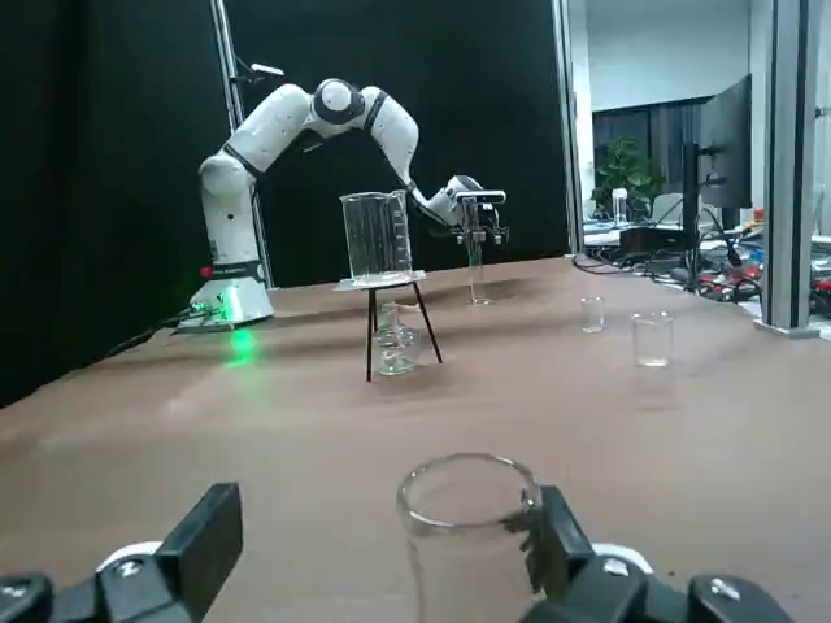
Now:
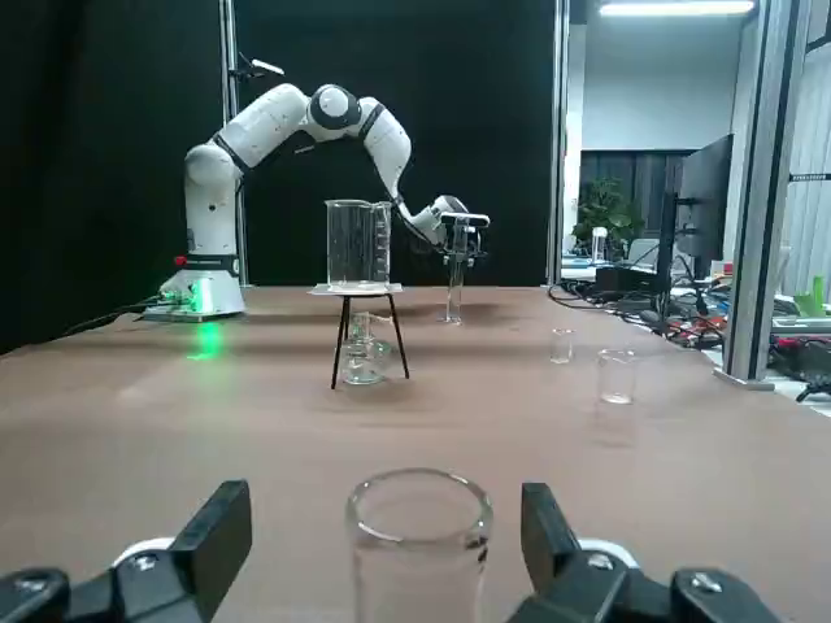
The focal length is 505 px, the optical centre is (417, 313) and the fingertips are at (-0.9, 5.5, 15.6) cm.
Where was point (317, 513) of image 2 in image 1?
[363, 505]
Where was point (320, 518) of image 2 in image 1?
[366, 510]
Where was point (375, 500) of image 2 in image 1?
[425, 489]
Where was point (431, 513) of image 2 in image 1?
[480, 497]
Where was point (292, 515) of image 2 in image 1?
[338, 510]
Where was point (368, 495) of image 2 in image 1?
[416, 484]
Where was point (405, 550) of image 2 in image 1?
[457, 535]
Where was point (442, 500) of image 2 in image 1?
[489, 483]
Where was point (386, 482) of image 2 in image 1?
[433, 470]
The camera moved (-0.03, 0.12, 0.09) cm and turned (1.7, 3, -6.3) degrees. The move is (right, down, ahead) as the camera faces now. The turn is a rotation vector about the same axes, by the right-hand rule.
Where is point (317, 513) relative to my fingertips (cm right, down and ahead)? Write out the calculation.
In image 1: (363, 505)
Lens distortion: small
Corrected for the turn = (363, 505) rotated by (-1.7, -3, 6.3) degrees = (313, 515)
Shift in x = 313 - 317 = -4 px, too small to triangulate
Depth by eye: about 37.6 cm
Right of the camera = (x - centre x) * depth / focal length = (317 - 417) * 37.6 / 505 = -7.4 cm
Down from the camera = (y - centre y) * depth / focal length = (513 - 313) * 37.6 / 505 = 14.9 cm
From the fingertips = (right, down, depth) - fingertips = (-7.4, 14.9, 37.6) - (-0.9, 5.5, 15.6) = (-6.5, 9.4, 22.0) cm
Would closing now pinch that exact spot? no
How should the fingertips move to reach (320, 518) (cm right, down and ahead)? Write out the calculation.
In image 1: (366, 510)
Lens distortion: small
Corrected for the turn = (366, 510) rotated by (-1.7, -3, 6.3) degrees = (316, 521)
Shift in x = 316 - 320 = -4 px, too small to triangulate
Depth by eye: about 36.8 cm
Right of the camera: about -7.1 cm
Down from the camera: about 15.1 cm
From the fingertips = (right, down, depth) - fingertips = (-7.1, 15.1, 36.8) - (-0.9, 5.5, 15.6) = (-6.2, 9.6, 21.2) cm
Would closing now pinch that exact spot? no
